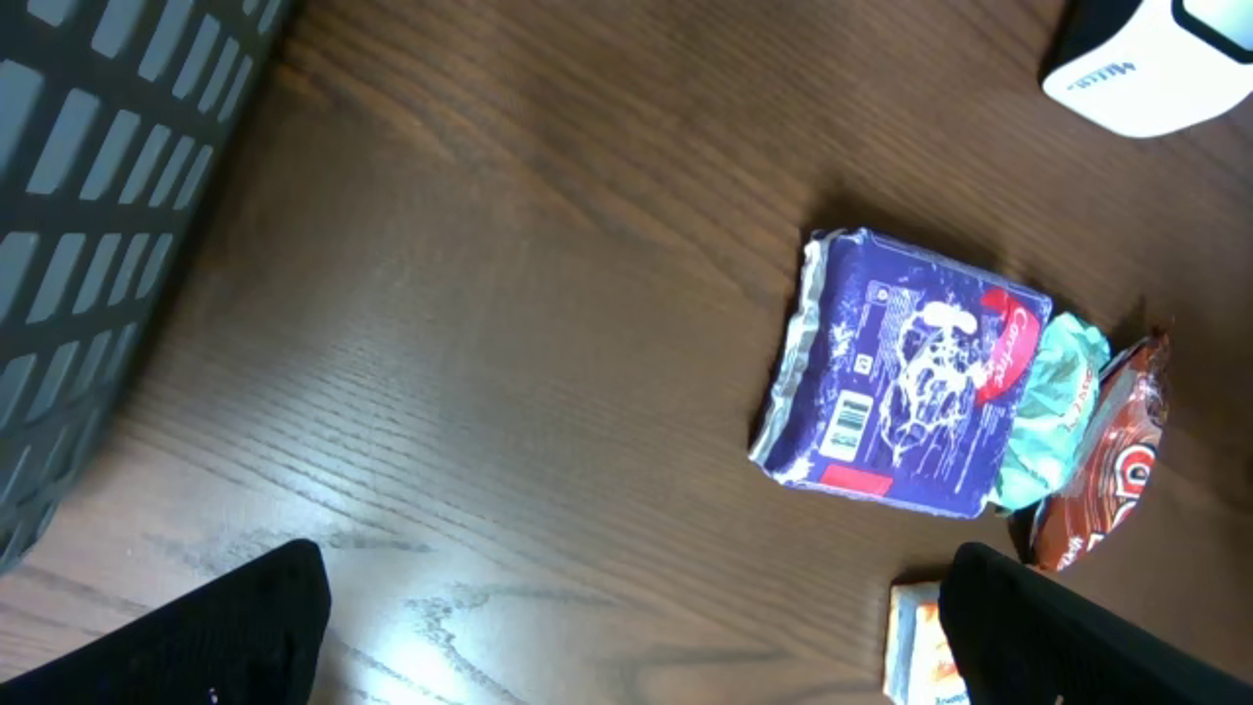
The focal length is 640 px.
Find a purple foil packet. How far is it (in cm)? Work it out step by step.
Position in the image: (911, 343)
Opposite edges: (857, 498), (935, 255)
Size in pixels = sqrt((935 - 857)^2 + (498 - 255)^2) = 255 px
Physical size: about 12.3 cm
Depth = focal length * physical size / size in pixels = 640 * 12.3 / 255 = 30.9 cm
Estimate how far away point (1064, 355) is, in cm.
35.1
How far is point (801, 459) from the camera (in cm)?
30.5
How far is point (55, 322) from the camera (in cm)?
21.3
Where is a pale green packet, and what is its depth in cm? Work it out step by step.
Position in the image: (1071, 355)
Opposite edges: (1023, 505), (1084, 323)
Size in pixels = sqrt((1084 - 1023)^2 + (505 - 323)^2) = 192 px
Physical size: about 10.9 cm
Depth = focal length * physical size / size in pixels = 640 * 10.9 / 192 = 36.3 cm
